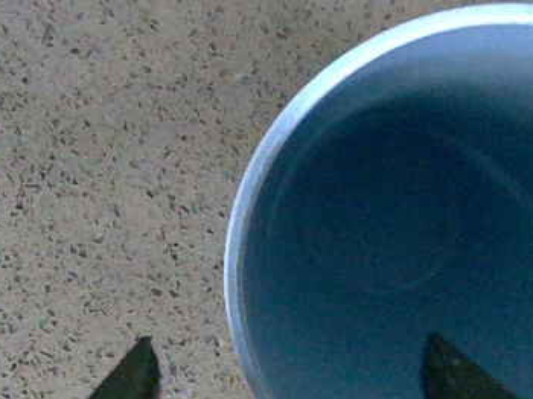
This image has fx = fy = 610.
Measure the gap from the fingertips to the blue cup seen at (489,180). 9.9 centimetres.
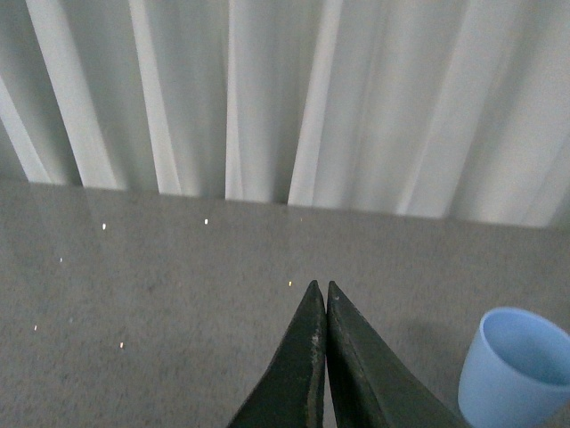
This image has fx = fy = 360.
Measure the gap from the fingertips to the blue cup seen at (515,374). 25.9 centimetres.
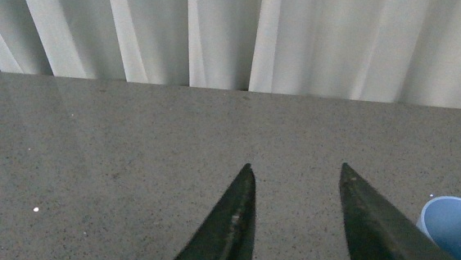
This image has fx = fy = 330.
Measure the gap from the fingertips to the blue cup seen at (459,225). 29.8 centimetres.
